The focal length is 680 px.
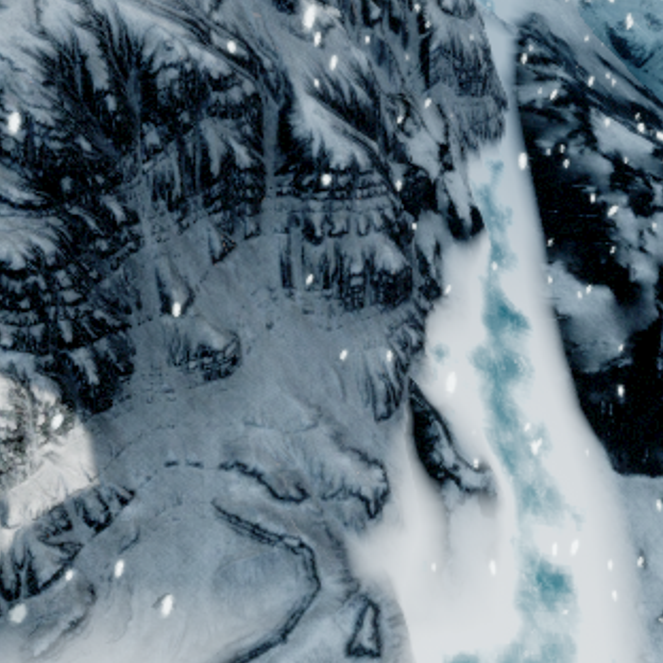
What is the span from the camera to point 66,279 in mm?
4223

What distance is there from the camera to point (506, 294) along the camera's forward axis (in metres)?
8.19

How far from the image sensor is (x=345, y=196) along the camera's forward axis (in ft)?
19.1

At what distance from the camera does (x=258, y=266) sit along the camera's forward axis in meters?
5.39

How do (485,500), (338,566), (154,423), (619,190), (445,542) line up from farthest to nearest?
(619,190)
(485,500)
(445,542)
(338,566)
(154,423)

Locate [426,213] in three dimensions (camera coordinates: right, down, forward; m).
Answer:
(1.05, -1.21, 7.35)

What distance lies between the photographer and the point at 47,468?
4182 mm

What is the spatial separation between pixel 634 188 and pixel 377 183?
4.85m

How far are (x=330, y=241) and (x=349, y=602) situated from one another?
287 cm

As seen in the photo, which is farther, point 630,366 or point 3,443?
point 630,366

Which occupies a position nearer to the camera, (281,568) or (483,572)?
(281,568)

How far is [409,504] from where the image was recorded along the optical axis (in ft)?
19.1

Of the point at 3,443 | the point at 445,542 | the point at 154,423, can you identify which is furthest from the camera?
the point at 445,542

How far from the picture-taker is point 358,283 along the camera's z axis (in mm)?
5906

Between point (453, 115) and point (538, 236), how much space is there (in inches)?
71.9

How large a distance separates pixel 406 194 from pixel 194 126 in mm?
2681

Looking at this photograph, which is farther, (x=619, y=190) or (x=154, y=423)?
(x=619, y=190)

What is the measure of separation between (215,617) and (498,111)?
7529 millimetres

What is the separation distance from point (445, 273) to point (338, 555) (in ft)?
11.5

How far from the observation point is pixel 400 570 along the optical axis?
5488mm

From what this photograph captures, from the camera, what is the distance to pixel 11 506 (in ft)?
13.2

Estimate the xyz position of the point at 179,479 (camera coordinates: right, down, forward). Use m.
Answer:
(-0.98, 1.01, 4.67)

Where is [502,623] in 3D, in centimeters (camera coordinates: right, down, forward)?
(157, 269, 579)
